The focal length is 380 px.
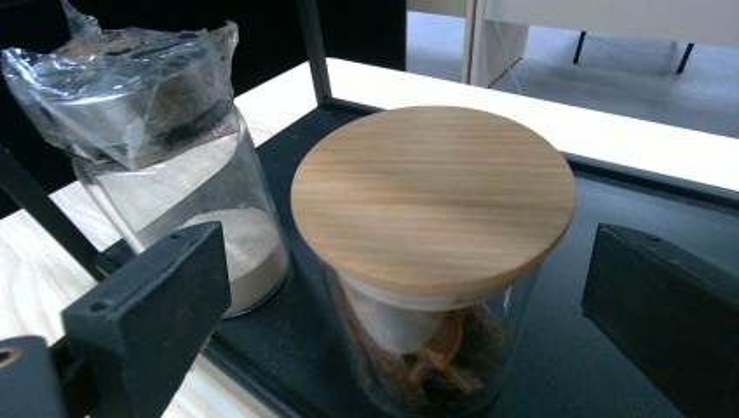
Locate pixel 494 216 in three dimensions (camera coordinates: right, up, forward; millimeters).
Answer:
(27, -2, 81)

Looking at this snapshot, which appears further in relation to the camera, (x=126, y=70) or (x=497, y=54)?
(x=497, y=54)

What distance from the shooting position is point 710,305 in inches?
2.49

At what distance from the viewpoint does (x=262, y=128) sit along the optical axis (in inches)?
12.73

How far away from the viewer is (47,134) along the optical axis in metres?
0.112

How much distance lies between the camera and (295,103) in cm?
35.2

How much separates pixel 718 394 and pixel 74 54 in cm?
16.7

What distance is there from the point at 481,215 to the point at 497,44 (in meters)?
1.756

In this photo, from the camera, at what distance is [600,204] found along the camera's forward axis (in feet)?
0.659

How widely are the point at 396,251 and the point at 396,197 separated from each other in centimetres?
1.6

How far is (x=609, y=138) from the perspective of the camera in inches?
10.55

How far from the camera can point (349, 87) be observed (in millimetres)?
366

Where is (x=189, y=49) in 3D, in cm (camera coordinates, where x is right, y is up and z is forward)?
(-5.4, 4.8, 11.3)

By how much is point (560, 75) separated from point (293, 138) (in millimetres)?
1836

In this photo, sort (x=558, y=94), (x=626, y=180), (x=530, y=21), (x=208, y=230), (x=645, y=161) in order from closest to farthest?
(x=208, y=230) → (x=626, y=180) → (x=645, y=161) → (x=530, y=21) → (x=558, y=94)

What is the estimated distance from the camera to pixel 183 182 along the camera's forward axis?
121 millimetres

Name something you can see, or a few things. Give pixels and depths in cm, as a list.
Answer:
- wooden-lidded jar (433, 262): 7.4 cm
- plastic-capped jar (166, 166): 11.5 cm
